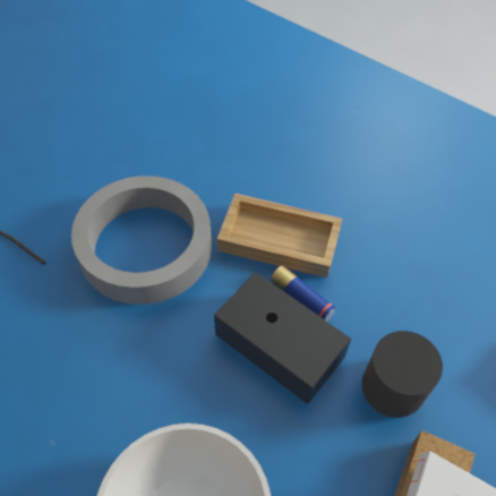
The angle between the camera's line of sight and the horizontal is 56 degrees.
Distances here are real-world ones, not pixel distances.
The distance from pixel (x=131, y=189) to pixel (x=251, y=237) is 9.7cm.
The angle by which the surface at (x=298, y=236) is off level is 0 degrees.
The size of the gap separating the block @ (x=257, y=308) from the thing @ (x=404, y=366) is 1.6cm.
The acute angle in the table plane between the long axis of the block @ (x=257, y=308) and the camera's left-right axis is 39 degrees.
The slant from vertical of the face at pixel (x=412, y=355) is 90 degrees.
